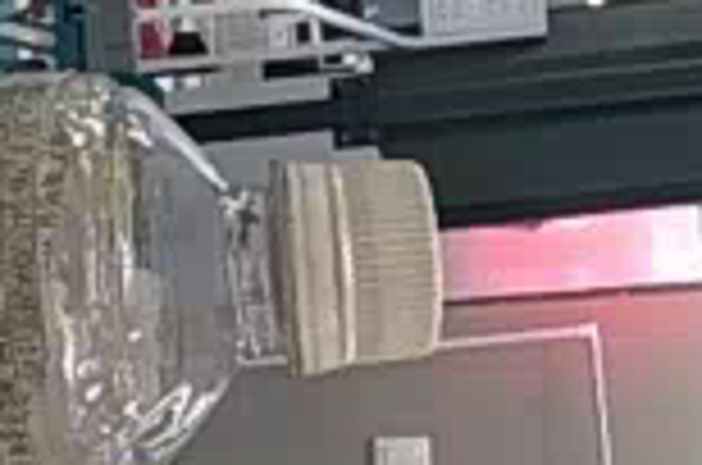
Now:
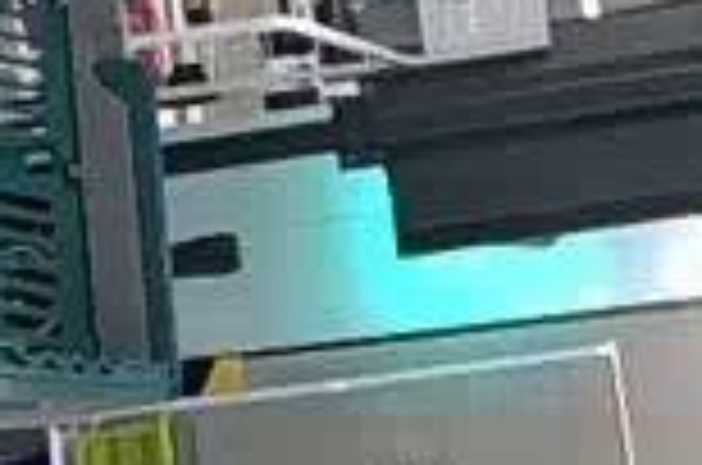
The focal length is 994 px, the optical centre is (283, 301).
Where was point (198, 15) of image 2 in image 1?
out of view
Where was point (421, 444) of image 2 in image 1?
[403, 415]
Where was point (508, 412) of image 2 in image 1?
[489, 387]
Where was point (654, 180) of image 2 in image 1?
[642, 171]
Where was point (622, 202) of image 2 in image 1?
[610, 192]
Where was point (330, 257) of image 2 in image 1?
hidden
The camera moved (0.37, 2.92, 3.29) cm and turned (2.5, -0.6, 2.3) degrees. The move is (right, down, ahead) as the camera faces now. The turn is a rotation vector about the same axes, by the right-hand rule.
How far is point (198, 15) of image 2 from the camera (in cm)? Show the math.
Same point in image 1: out of view, so can't triangulate
Depth ≈ 141.5 cm
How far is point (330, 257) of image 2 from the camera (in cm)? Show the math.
Same point in image 1: hidden, so can't triangulate
Depth ≈ 225.3 cm
